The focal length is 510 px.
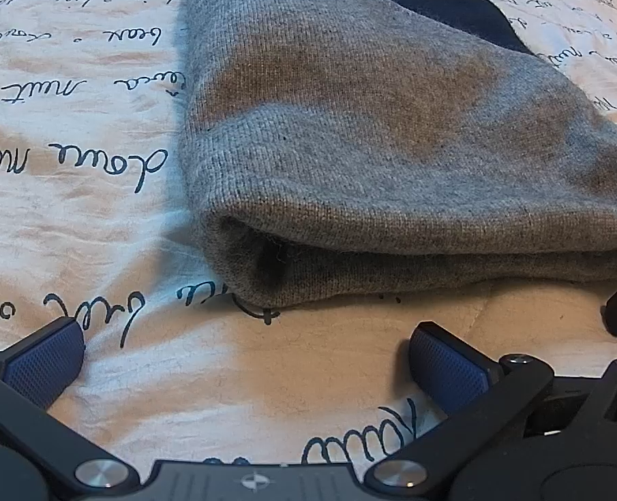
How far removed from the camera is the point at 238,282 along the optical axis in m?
0.142

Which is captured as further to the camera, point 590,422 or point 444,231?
point 444,231

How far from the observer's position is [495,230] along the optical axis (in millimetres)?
150

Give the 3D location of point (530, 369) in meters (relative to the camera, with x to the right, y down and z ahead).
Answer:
(0.044, 0.024, 0.092)

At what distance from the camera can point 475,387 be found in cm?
10.1

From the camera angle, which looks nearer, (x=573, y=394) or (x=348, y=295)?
(x=573, y=394)

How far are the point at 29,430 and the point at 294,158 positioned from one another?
0.353 feet

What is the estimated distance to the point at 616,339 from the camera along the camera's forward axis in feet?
0.532

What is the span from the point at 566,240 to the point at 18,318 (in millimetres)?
179

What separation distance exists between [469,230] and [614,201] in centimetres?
8.4

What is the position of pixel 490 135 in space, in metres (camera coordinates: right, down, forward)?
(0.077, -0.046, 0.198)

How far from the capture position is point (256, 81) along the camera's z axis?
181 mm

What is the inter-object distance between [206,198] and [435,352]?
0.070 m

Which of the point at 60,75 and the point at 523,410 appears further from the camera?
the point at 60,75

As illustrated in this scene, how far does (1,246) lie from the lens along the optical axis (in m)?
0.146

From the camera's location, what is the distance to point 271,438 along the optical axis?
12.4 centimetres

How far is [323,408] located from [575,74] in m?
0.312

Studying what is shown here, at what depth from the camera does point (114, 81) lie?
8.73 inches

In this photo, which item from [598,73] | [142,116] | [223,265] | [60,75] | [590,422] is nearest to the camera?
[590,422]

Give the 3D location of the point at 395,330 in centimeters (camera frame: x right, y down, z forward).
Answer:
(2.6, 2.4, 15.1)

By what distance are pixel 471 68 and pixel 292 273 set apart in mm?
141

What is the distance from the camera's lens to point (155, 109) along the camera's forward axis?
0.675ft

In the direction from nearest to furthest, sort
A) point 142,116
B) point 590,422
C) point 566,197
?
point 590,422
point 566,197
point 142,116
